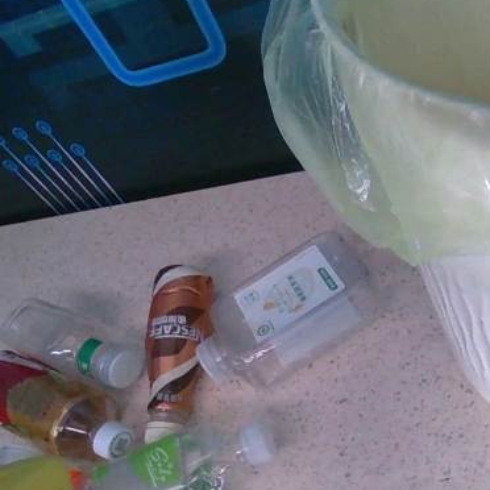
Side to side, the width of the bottle at (314, 298) is about 8.9 cm.
The longest side of the bottle at (314, 298) is approximately 16.2 cm.
